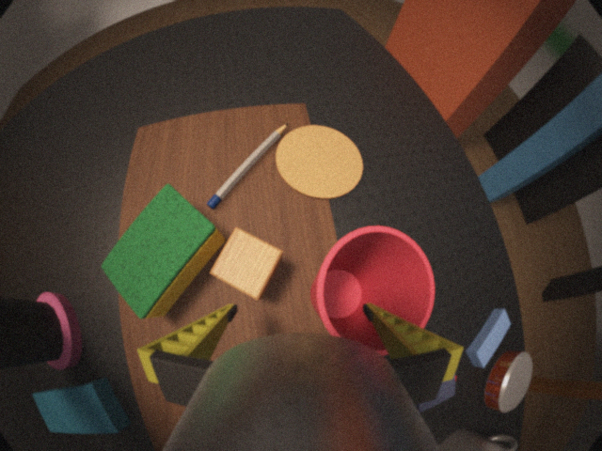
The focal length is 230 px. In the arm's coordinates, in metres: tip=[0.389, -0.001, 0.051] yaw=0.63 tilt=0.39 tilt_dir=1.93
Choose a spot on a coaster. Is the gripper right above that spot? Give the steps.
Coaster: at (319, 163)
Spot straight below the gripper: (292, 305)
Gap right in the picture ≈ 0.027 m
Gap up in the picture ≈ 0.139 m
Picture right, in the arm's axes = (cos(yaw), sin(yaw)) = (cos(0.63), sin(0.63)) = (0.808, 0.589)
Picture up, in the arm's axes = (-sin(yaw), cos(yaw)) = (-0.589, 0.808)
Move = gap right * picture right + gap up * picture up = 0.027 * (0.808, 0.589) + 0.139 * (-0.589, 0.808) = (-0.060, 0.128) m
Target = tip + move = (0.389, -0.001) + (-0.060, 0.128) = (0.329, 0.127) m
Distance to move = sqrt((-0.060)^2 + 0.128^2) = 0.141 m
Lined up (within 0.02 m)? 0.141 >= 0.02, so no
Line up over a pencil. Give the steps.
Pencil: at (244, 168)
Spot straight below the gripper: (292, 305)
Gap right in the picture ≈ -0.047 m
Gap up in the picture ≈ 0.125 m
Picture right, in the arm's axes = (cos(yaw), sin(yaw)) = (cos(0.63), sin(0.63)) = (0.808, 0.589)
Picture up, in the arm's axes = (-sin(yaw), cos(yaw)) = (-0.589, 0.808)
Move = gap right * picture right + gap up * picture up = -0.047 * (0.808, 0.589) + 0.125 * (-0.589, 0.808) = (-0.112, 0.073) m
Target = tip + move = (0.389, -0.001) + (-0.112, 0.073) = (0.277, 0.072) m
Distance to move = sqrt((-0.112)^2 + 0.073^2) = 0.134 m
Lined up to begin with (within 0.02 m)? 0.134 >= 0.02, so no
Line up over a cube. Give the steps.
Cube: at (247, 263)
Spot straight below the gripper: (292, 305)
Gap right in the picture ≈ -0.033 m
Gap up in the picture ≈ 0.031 m
Picture right, in the arm's axes = (cos(yaw), sin(yaw)) = (cos(0.63), sin(0.63)) = (0.808, 0.589)
Picture up, in the arm's axes = (-sin(yaw), cos(yaw)) = (-0.589, 0.808)
Move = gap right * picture right + gap up * picture up = -0.033 * (0.808, 0.589) + 0.031 * (-0.589, 0.808) = (-0.045, 0.006) m
Target = tip + move = (0.389, -0.001) + (-0.045, 0.006) = (0.344, 0.005) m
Distance to move = sqrt((-0.045)^2 + 0.006^2) = 0.045 m
Lined up to begin with (within 0.02 m)? 0.045 >= 0.02, so no
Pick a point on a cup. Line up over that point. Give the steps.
Cup: at (373, 279)
Spot straight below the gripper: (292, 305)
Gap right in the picture ≈ 0.062 m
Gap up in the picture ≈ 0.019 m
Picture right, in the arm's axes = (cos(yaw), sin(yaw)) = (cos(0.63), sin(0.63)) = (0.808, 0.589)
Picture up, in the arm's axes = (-sin(yaw), cos(yaw)) = (-0.589, 0.808)
Move = gap right * picture right + gap up * picture up = 0.062 * (0.808, 0.589) + 0.019 * (-0.589, 0.808) = (0.039, 0.052) m
Target = tip + move = (0.389, -0.001) + (0.039, 0.052) = (0.428, 0.051) m
Distance to move = sqrt(0.039^2 + 0.052^2) = 0.065 m
Lined up to begin with (within 0.02 m)? 0.065 >= 0.02, so no
